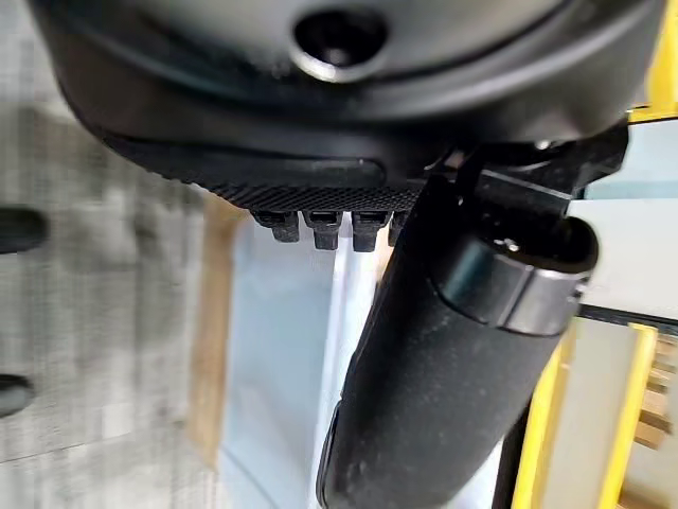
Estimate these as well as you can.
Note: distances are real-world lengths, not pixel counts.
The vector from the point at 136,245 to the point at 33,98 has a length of 24 cm.
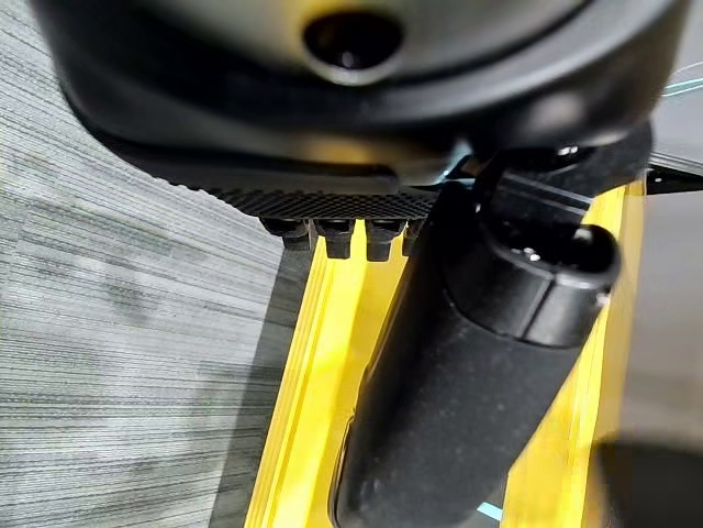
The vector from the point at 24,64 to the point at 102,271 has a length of 29 cm.
